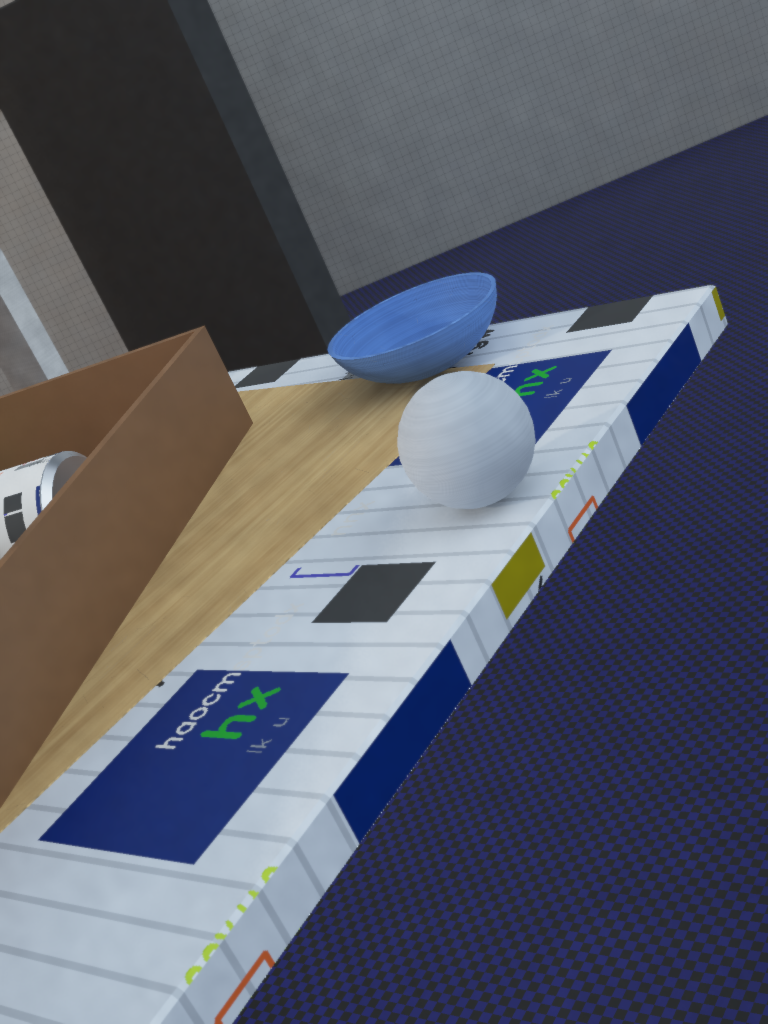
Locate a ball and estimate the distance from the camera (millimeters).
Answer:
(466, 440), 609 millimeters

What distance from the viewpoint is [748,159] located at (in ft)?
10.355

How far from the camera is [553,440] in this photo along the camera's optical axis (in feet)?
2.246

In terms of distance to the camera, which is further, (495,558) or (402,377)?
(402,377)

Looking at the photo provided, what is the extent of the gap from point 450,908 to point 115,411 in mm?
689

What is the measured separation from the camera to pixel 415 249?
3.535 m

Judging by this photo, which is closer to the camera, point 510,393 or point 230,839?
point 230,839

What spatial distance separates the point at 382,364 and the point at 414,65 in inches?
107.63

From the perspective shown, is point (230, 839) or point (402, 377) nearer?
point (230, 839)

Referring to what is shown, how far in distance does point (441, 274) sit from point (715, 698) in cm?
207.6

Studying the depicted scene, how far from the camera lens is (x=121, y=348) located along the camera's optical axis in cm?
361.4

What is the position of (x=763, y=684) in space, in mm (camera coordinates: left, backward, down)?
(-417, -1454, 189)

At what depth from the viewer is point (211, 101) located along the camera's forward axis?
2.637 m

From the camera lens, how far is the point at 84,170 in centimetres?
292.7

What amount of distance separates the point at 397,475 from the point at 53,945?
32.9cm

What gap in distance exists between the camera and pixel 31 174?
3411 millimetres

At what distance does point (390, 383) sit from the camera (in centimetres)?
84.3

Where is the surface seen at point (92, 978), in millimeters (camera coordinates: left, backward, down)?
(100, -456, 161)
